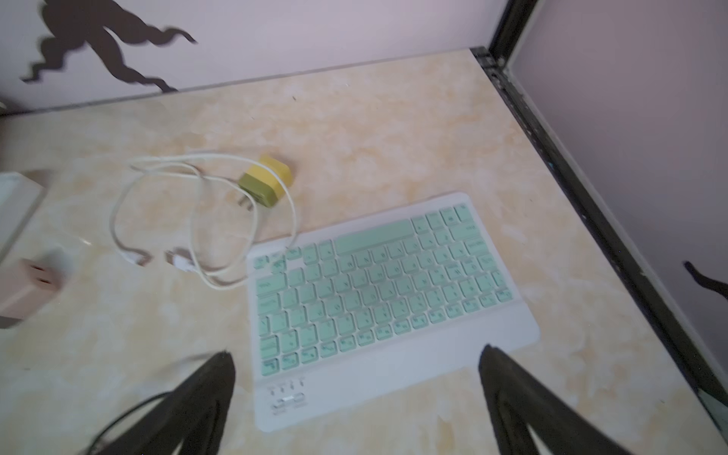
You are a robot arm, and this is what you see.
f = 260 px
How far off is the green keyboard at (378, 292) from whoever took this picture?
25.0 cm
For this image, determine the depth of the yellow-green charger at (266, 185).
28.2 cm
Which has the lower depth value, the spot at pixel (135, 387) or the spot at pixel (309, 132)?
the spot at pixel (135, 387)
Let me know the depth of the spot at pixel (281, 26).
37.9 cm
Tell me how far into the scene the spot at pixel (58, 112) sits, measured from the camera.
37.8 cm
